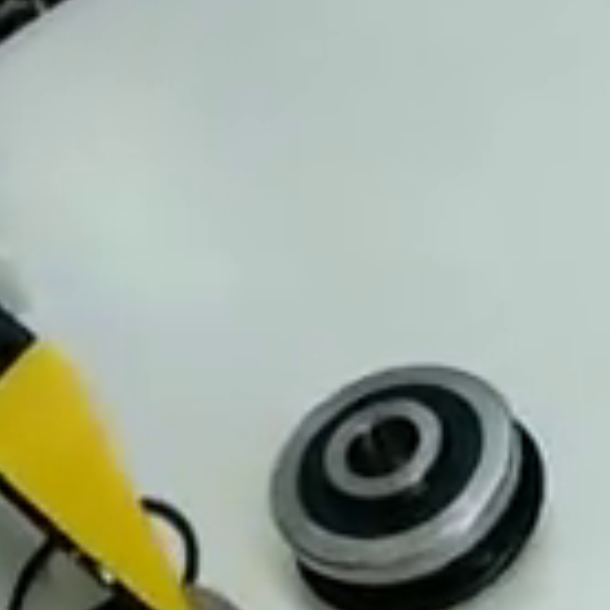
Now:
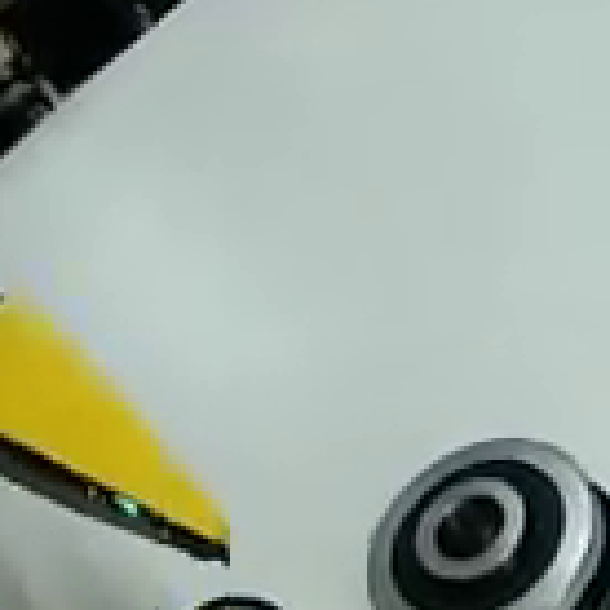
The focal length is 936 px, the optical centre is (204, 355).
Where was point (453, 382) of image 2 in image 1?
[391, 312]
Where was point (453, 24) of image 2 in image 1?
out of view
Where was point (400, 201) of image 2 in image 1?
[366, 135]
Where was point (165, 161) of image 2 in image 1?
[141, 74]
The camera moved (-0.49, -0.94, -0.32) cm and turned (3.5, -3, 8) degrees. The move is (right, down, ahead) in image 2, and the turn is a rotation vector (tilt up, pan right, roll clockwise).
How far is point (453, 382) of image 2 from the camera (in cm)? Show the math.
Same point in image 1: (391, 312)
Lens distortion: small
With the camera's turn undone = (391, 312) rotated by (-3.5, 3, -8) degrees = (438, 340)
Shift in y = 340 − 382 = -42 px
Pixels from centre = 340 − 355 = -15 px
Depth = (focal length × move down − pixels from centre × move ahead) ÷ shift = (936 × (-0.94) − (-15) × (-0.32)) ÷ (-42) = (-879.84 − 4.8) ÷ (-42) = -884.64 ÷ (-42) = 21.1 cm
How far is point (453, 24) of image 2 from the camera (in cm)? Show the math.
Same point in image 1: out of view, so can't triangulate
Depth ≈ 33.5 cm
